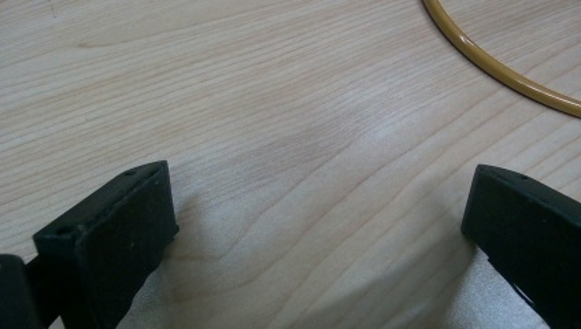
What's the depth to pixel (520, 65)? Use inches.

5.0 in

Estimate the true distance between pixel (473, 302) and pixel (18, 133). Use inches.

7.2 in

Compute the depth of pixel (95, 145) in camera coordinates. Use inches.

4.9 in

between pixel (473, 302) and pixel (18, 133) which is further from camera

pixel (18, 133)

Compare the depth of pixel (414, 211) and pixel (463, 14); which is closer to the camera?

pixel (414, 211)

How far are pixel (377, 54) and pixel (414, 211) from each other? Use inches.

3.5 in

Is pixel (377, 54) less than 4 in out from the lens? Write 1 for yes and 0 for no.

0

Pixel (520, 65) from pixel (463, 14), distance? Use inches.

1.7 in

